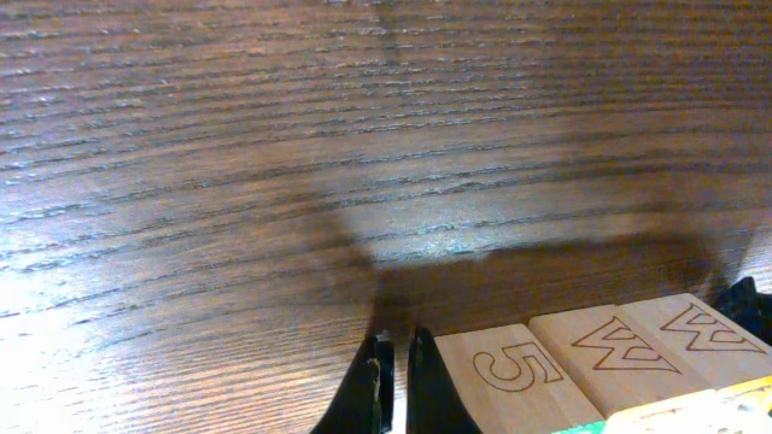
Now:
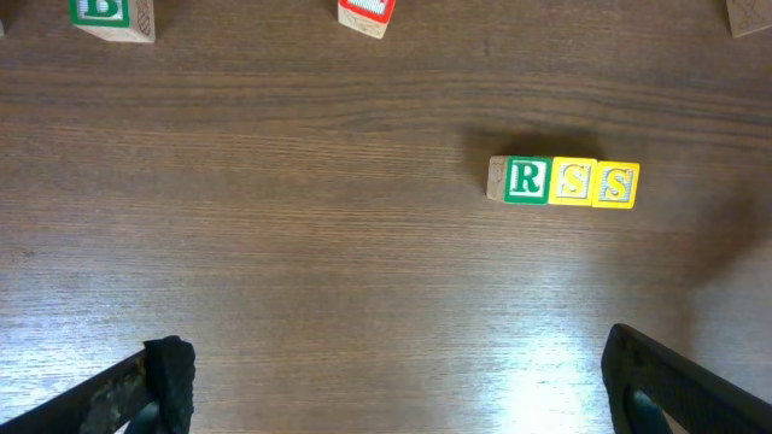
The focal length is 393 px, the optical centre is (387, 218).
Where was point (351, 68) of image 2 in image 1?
out of view
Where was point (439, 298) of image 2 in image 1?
out of view
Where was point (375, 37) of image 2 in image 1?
out of view
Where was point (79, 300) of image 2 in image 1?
out of view
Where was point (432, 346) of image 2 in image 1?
out of view
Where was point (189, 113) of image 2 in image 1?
out of view
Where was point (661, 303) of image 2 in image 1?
out of view
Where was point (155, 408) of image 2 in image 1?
on the gripper
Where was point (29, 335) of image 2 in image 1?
out of view
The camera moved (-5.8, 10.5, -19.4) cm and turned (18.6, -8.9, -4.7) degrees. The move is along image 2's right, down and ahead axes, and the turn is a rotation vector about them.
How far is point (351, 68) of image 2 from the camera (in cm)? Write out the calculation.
In image 1: out of view, so can't triangulate
Depth ≈ 25.8 cm
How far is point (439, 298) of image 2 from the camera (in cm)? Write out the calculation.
In image 1: out of view, so can't triangulate
Depth ≈ 29.1 cm
